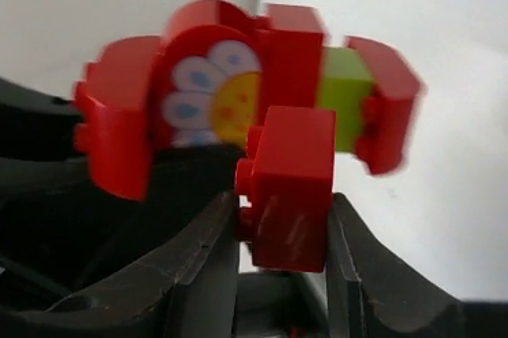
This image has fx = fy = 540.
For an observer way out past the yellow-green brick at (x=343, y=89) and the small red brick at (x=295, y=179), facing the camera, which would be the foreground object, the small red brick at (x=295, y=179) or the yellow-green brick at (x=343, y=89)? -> the yellow-green brick
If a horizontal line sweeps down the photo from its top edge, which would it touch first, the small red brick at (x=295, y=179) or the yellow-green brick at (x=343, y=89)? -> the yellow-green brick
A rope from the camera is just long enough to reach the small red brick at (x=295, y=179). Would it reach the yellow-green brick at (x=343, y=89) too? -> no
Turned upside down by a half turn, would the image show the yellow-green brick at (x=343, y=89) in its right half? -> no
